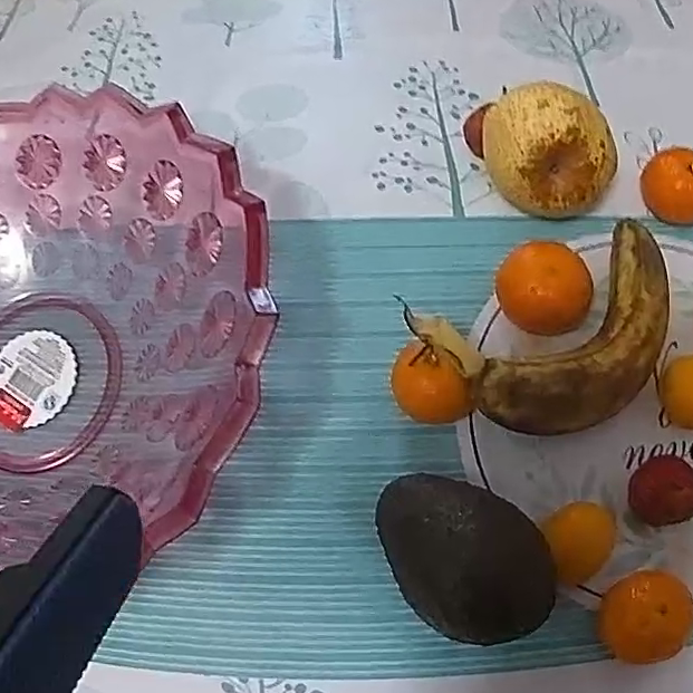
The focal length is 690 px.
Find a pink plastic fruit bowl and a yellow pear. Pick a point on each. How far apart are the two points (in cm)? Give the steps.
Pink plastic fruit bowl: pixel (23, 348), depth ≈ 31.3 cm
Yellow pear: pixel (554, 150), depth ≈ 32.1 cm
Difference across the image ≈ 28.6 cm
Depth difference = 32.1 − 31.3 = 0.8 cm
Distance = √(difference across the image² + depth difference²) = √(28.6² + 0.8²) = 28.6 cm
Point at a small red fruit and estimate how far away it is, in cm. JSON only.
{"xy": [665, 493], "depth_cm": 27.1}
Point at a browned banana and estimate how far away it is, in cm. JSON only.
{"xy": [593, 354], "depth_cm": 29.4}
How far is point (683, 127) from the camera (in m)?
0.413
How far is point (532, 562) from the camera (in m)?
0.236
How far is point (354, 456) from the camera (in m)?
0.300
